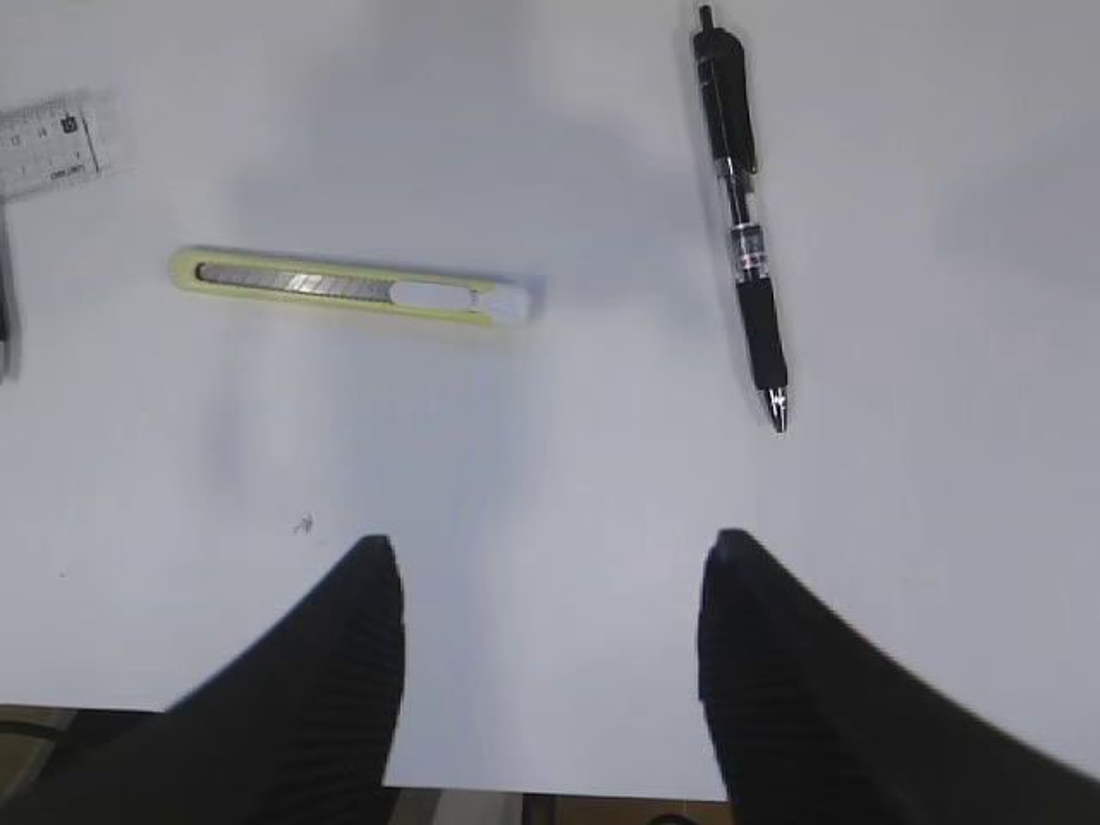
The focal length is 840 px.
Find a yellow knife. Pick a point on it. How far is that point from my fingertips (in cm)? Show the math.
Where the fingertips would meet: at (545, 557), depth: about 12.1 cm
Yellow knife: at (353, 289), depth: about 29.6 cm
Forward = object depth - fingertip depth = 29.6 - 12.1 = 17.5 cm
Right of the fingertips: about -6.9 cm
Down from the fingertips: about -5.7 cm
Total distance = sqrt(forward^2 + right^2 + down^2) = sqrt(17.5^2 + (-6.9)^2 + (-5.7)^2) = 19.7 cm
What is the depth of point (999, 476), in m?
0.298
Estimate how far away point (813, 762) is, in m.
0.075
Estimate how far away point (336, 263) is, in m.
0.301
